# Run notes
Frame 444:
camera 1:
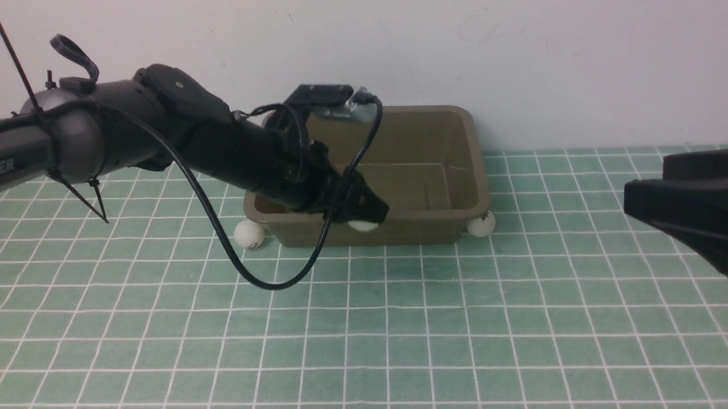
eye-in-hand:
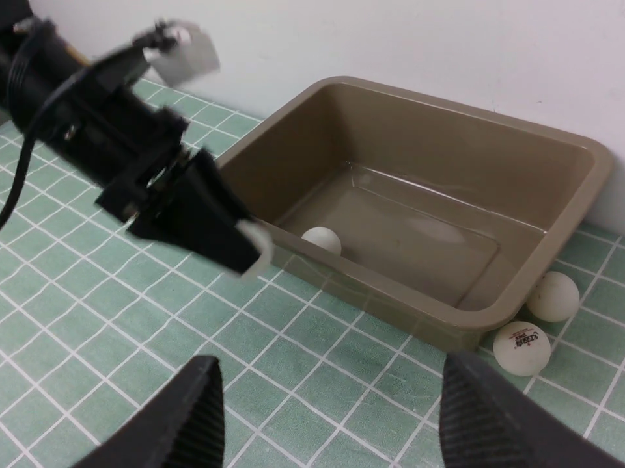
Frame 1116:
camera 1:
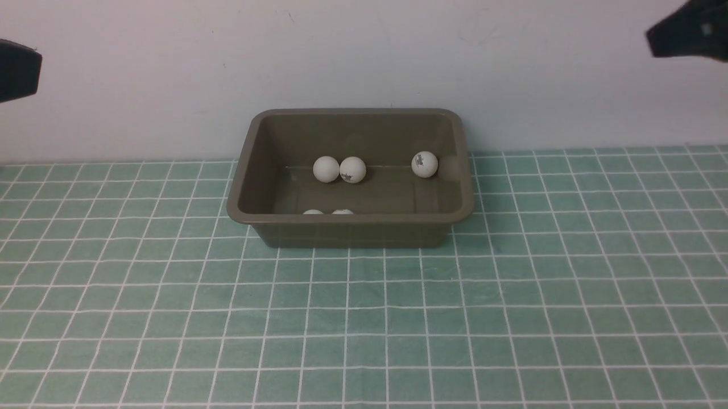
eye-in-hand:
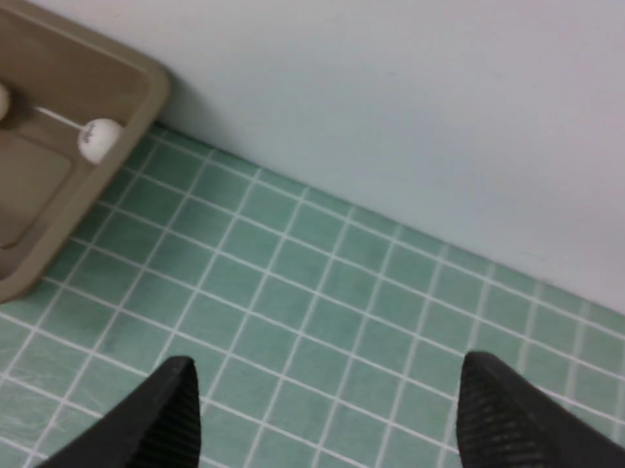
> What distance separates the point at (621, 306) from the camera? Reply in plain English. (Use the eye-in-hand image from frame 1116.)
That's 0.560 m.
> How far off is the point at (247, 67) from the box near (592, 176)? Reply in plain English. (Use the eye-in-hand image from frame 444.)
Around 0.429 m.
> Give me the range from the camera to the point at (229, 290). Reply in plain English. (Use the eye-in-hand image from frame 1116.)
About 0.502 m from the camera.
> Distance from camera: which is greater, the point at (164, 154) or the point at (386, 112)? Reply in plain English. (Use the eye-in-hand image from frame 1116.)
Farther: the point at (164, 154)
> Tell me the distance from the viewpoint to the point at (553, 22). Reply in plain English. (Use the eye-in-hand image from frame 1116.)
Roughly 0.340 m.
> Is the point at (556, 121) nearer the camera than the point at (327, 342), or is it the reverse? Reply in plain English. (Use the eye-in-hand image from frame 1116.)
That's the point at (556, 121).
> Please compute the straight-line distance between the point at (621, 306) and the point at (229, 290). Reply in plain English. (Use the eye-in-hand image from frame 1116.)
Estimated: 0.367 m.
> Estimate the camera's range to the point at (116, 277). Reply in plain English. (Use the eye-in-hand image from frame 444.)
The point at (116, 277) sits about 0.591 m away.
